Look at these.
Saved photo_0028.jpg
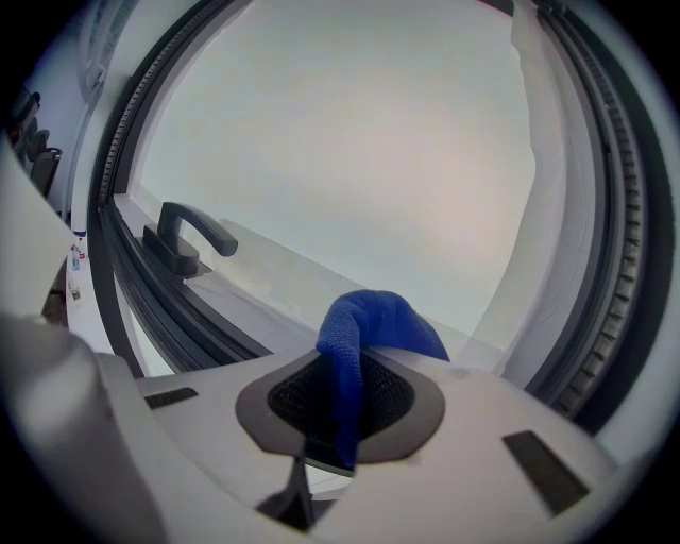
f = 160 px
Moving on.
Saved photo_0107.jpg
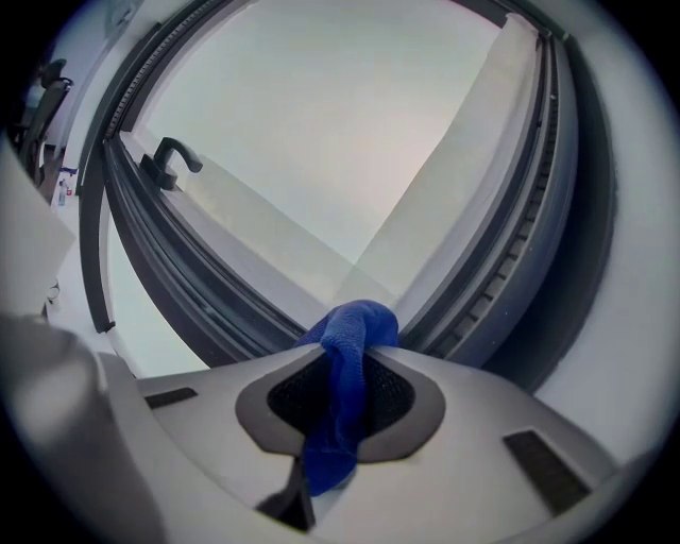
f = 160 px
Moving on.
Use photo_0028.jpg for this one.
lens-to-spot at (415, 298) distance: 11.7cm
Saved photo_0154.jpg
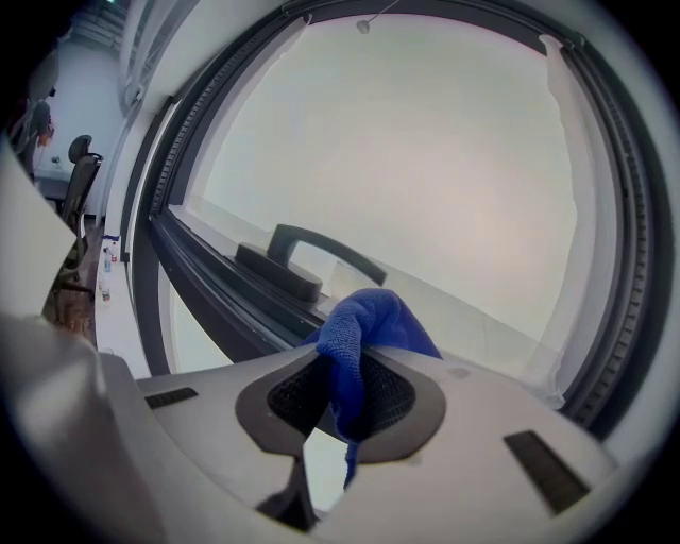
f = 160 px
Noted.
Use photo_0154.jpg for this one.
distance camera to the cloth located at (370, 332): 9.8cm
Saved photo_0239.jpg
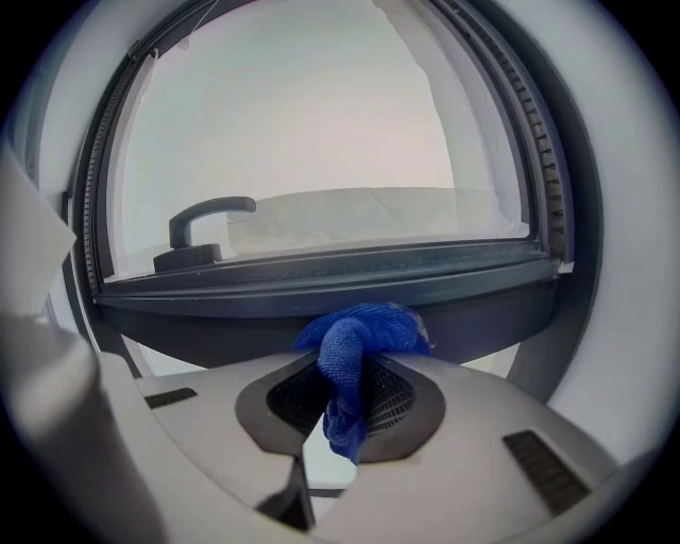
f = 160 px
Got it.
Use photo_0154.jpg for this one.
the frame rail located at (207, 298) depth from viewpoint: 13.3cm
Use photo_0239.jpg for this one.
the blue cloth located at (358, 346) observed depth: 9.1cm
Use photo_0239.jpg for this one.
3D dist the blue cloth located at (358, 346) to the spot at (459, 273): 8.4cm
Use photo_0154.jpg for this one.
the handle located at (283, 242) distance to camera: 16.0cm
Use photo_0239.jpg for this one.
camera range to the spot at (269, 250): 16.8cm
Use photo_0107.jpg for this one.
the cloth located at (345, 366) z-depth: 8.2cm
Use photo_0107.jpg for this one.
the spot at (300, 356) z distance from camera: 8.1cm
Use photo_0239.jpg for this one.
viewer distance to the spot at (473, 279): 9.4cm
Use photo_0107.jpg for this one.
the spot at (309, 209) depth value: 15.1cm
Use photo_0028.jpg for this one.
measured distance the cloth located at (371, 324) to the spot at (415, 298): 4.5cm
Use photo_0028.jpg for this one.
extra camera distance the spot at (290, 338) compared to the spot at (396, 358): 3.9cm
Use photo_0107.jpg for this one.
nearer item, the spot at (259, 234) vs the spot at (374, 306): the spot at (374, 306)
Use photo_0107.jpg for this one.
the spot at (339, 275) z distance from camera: 15.9cm
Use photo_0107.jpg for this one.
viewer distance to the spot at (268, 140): 14.1cm
